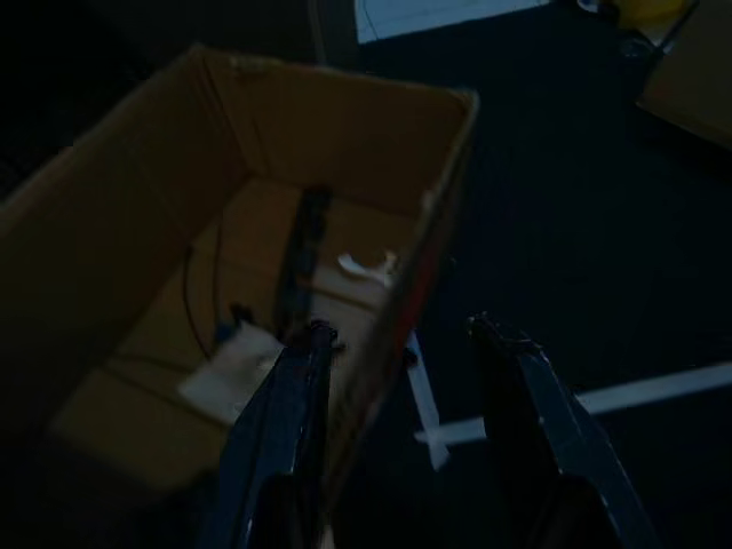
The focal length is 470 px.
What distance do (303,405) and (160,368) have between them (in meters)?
0.420

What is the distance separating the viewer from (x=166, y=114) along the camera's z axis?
1.507 feet

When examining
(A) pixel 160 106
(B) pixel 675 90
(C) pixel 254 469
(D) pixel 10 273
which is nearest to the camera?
(C) pixel 254 469

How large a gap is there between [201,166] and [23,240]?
199 mm

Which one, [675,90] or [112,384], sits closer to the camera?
[112,384]

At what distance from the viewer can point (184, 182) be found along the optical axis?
504 millimetres

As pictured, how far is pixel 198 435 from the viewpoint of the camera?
40.2 cm

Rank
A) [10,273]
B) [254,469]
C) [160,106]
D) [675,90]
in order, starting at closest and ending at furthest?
1. [254,469]
2. [10,273]
3. [160,106]
4. [675,90]

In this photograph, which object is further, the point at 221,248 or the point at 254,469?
the point at 221,248

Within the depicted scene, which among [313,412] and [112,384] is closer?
[313,412]

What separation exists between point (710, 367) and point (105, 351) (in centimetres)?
88.4

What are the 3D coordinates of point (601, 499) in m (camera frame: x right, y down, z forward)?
(0.030, 0.030, 0.062)

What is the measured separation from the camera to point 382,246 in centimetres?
51.2

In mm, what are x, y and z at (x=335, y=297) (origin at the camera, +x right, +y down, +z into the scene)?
(-36, 25, 478)

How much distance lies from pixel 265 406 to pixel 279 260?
440 mm

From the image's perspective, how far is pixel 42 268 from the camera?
1.268 feet

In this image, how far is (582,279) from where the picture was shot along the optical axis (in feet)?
2.896

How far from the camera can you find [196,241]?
0.535 meters

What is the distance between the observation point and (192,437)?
40.1 cm

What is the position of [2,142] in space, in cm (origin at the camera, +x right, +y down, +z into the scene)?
(-35.1, -12.4, 44.3)

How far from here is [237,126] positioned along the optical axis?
1.757 ft

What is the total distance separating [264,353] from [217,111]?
0.279 meters

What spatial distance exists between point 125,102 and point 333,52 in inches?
11.24
